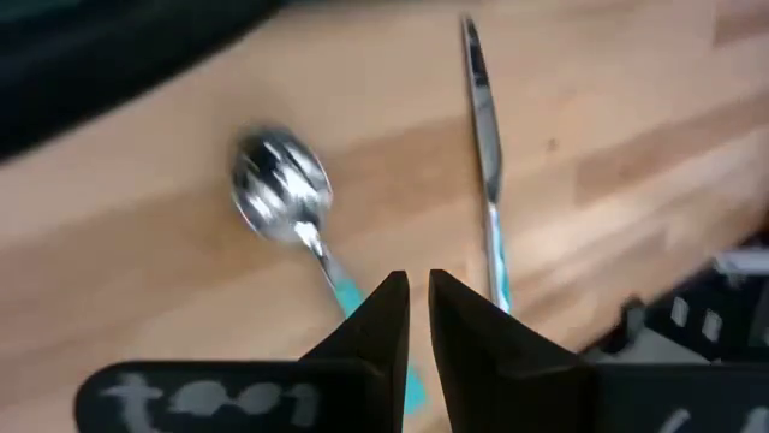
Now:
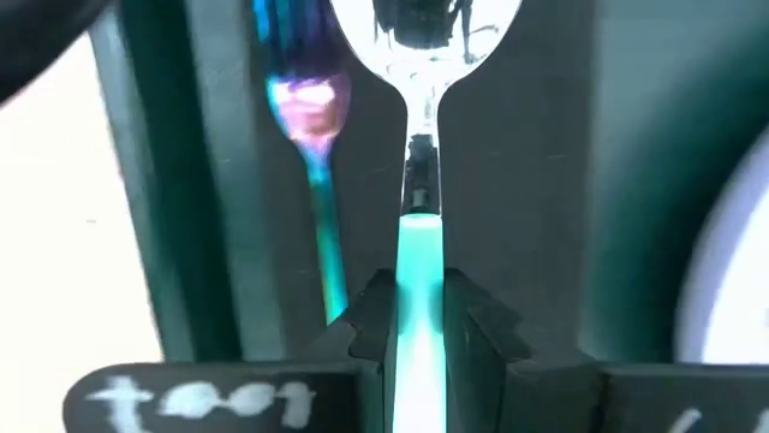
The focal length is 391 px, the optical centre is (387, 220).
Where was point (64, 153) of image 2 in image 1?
out of view
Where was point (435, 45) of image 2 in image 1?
moved
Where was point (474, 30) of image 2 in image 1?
moved
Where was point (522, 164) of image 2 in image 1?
out of view
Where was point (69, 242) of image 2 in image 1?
out of view
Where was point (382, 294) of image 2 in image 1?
on the gripper
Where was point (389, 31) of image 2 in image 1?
moved
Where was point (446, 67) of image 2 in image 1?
moved
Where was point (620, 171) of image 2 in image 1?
out of view
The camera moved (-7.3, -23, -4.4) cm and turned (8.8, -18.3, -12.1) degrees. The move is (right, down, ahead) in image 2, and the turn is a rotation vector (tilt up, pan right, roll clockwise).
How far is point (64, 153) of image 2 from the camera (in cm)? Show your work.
Same point in image 1: out of view, so can't triangulate
Depth ≈ 13.1 cm
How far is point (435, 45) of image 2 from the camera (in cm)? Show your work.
Same point in image 1: it moved, so can't triangulate
Depth ≈ 8.7 cm
